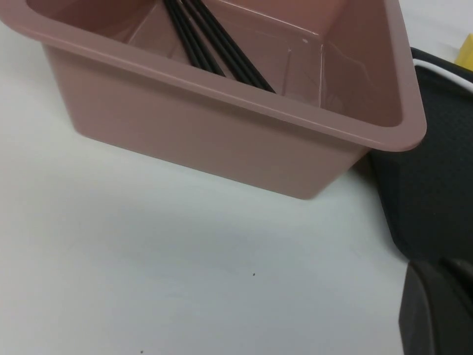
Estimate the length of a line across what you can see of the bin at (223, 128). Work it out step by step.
Physical size ≈ 20.5 cm
Edges: (63, 99), (421, 99)
Apparent size = 421 - 63 = 358 px
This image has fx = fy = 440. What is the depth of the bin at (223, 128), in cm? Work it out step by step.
Depth = focal length × physical size / apparent size = 440 × 20.5 / 358 = 25.2 cm
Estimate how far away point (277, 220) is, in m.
0.28
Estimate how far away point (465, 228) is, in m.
0.33
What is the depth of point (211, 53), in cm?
38.9
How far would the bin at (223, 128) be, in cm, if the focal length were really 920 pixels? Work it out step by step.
Depth = focal length × physical size / apparent size = 920 × 20.5 / 358 = 52.7 cm
